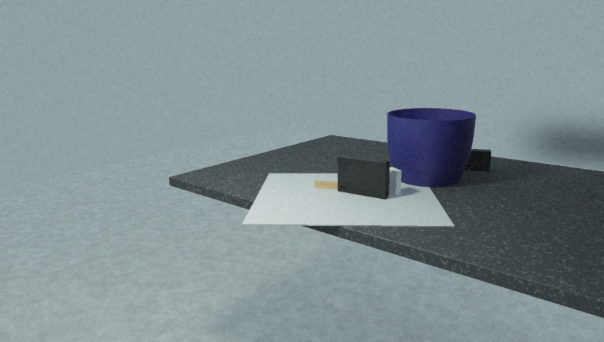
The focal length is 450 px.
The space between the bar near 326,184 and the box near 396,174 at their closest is 122 millimetres.
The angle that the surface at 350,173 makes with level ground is 90°.
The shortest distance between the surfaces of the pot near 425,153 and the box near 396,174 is 56 millimetres.
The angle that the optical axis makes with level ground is 15°.
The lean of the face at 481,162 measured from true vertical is 0°.
